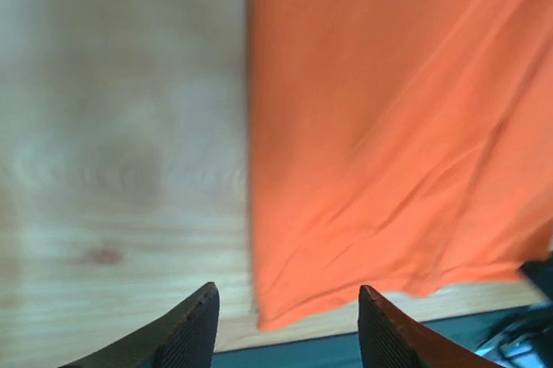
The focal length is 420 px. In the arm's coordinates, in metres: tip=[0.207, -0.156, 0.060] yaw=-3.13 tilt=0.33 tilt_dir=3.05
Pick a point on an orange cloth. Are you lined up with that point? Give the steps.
Orange cloth: at (433, 116)
Spot straight below the gripper: (248, 193)
Offset right in the picture ≈ 0.085 m
Offset up in the picture ≈ 0.021 m
Picture right, in the arm's axes = (cos(yaw), sin(yaw)) = (cos(-3.13), sin(-3.13)) = (-1.000, -0.012)
Picture up, in the arm's axes = (-sin(yaw), cos(yaw)) = (0.012, -1.000)
Move = offset right × picture right + offset up × picture up = 0.085 × (-1.000, -0.012) + 0.021 × (0.012, -1.000) = (-0.085, -0.022) m
New position = tip + move = (0.207, -0.156) + (-0.085, -0.022) = (0.122, -0.178) m
Length of the move = √((-0.085)² + (-0.022)²) = 0.088 m
Lined up (within 0.02 m)? 0.088 ≥ 0.02, so no
